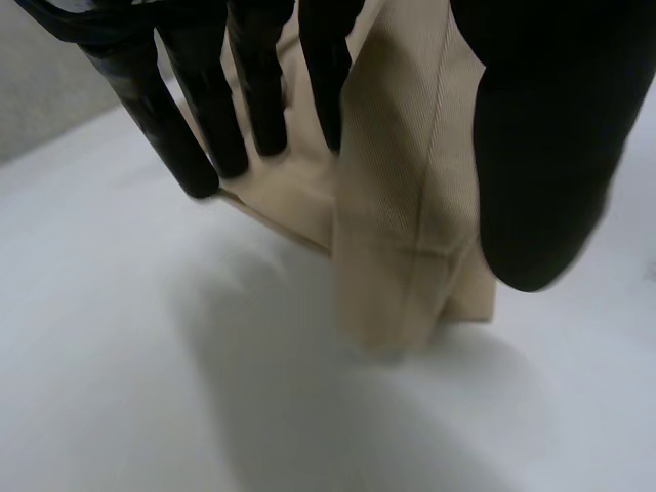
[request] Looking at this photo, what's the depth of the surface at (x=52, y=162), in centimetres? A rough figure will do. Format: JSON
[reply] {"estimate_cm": 52}
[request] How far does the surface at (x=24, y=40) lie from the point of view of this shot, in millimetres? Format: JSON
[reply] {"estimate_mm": 514}
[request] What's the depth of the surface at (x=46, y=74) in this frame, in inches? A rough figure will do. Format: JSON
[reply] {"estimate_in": 21}
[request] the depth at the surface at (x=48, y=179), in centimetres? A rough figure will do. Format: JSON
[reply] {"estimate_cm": 49}
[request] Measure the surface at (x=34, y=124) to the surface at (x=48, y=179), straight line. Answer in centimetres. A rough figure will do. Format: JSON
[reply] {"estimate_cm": 13}
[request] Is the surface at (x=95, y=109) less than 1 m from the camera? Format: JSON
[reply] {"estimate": true}
